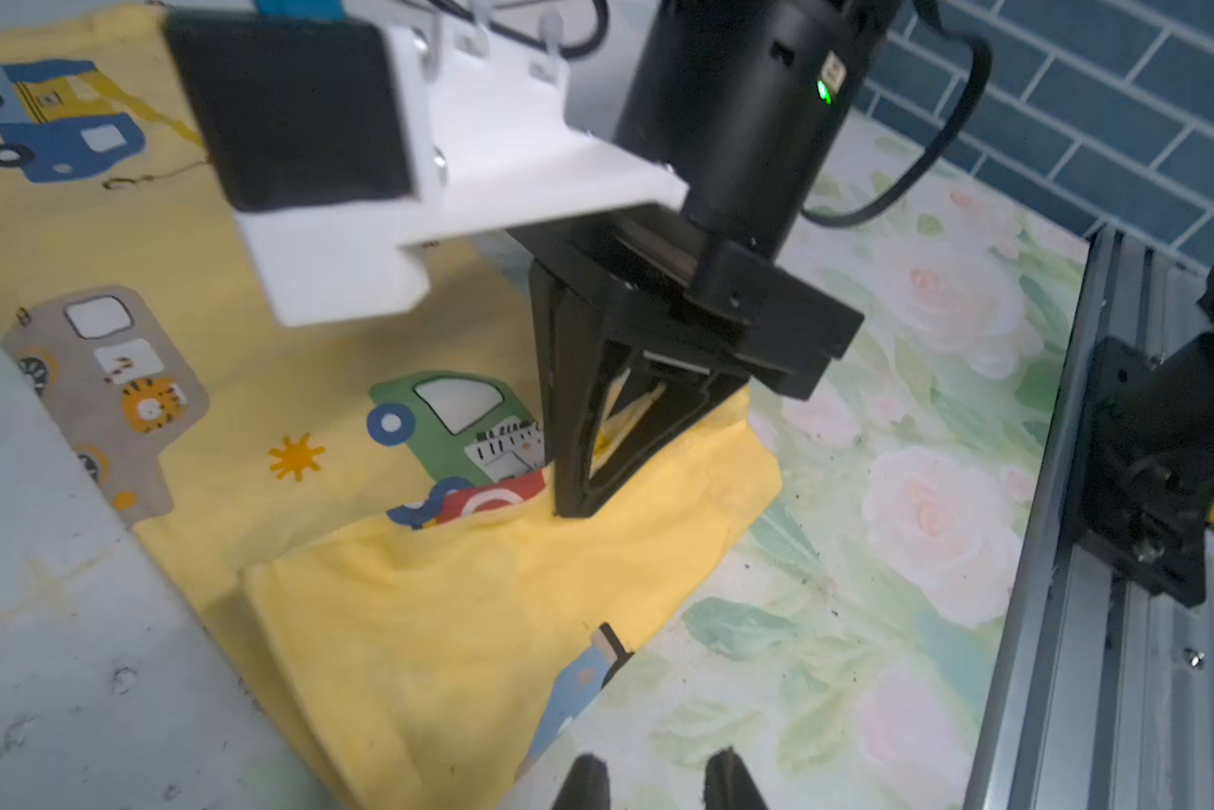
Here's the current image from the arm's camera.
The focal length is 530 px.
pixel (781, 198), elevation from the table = 12.8cm.
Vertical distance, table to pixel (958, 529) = 0.0cm.
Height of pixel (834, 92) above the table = 14.9cm.
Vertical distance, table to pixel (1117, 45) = 11.0cm.
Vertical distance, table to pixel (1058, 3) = 11.5cm.
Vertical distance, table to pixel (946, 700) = 0.0cm.
